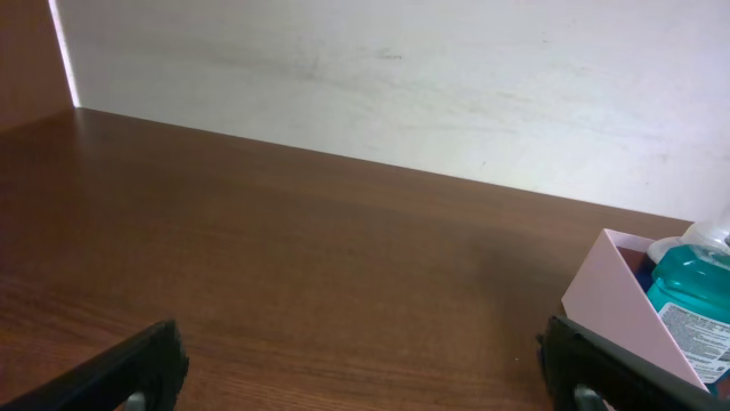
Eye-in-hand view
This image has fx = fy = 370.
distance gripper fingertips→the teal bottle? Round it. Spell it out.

eleven inches

